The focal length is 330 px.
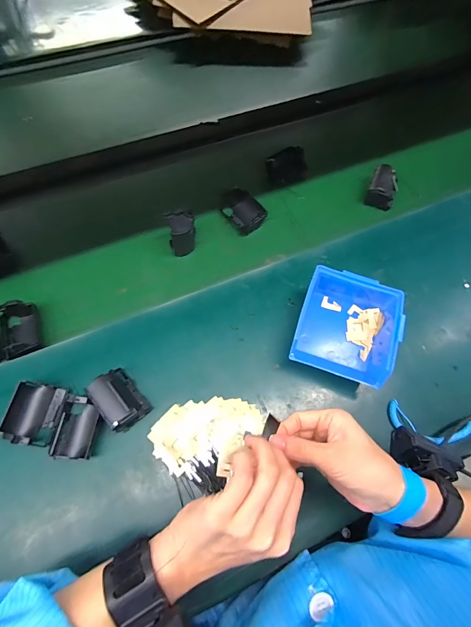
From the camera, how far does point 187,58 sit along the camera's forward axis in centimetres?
79.0

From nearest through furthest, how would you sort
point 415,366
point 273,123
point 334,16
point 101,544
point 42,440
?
point 101,544
point 42,440
point 415,366
point 273,123
point 334,16

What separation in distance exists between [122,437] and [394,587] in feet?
1.030

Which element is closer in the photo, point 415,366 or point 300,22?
point 415,366

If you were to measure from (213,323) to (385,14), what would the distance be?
1032 millimetres

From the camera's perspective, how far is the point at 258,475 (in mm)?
231

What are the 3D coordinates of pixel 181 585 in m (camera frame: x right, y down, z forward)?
(-0.039, 0.198, 0.232)

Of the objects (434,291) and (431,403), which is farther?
(434,291)

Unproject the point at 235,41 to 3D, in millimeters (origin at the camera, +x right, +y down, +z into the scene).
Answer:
(2, -629, 772)

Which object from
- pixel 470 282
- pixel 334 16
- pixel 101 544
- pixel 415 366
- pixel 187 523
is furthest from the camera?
pixel 334 16

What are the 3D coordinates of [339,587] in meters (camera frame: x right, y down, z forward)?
(0.084, 0.222, 0.254)

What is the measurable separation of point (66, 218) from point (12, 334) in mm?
320

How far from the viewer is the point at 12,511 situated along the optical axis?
1.241 feet

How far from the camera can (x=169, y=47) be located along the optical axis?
0.777 m

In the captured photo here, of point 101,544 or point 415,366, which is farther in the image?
point 415,366

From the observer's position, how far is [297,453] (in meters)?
0.282

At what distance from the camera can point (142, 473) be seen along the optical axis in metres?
0.393

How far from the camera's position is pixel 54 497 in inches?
15.14

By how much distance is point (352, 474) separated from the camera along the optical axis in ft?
0.883

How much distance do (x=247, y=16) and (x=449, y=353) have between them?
81.0 cm

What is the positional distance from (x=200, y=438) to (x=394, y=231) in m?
0.435

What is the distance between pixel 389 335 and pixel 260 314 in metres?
0.176

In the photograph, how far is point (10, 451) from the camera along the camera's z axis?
1.314 ft
